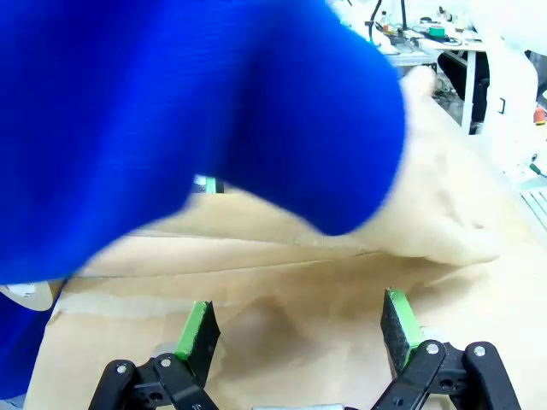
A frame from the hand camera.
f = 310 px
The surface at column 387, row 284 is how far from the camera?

~10.8 in.

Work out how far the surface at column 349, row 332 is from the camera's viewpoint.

~9.6 in.

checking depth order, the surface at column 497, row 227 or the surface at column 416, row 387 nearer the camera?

The surface at column 416, row 387.

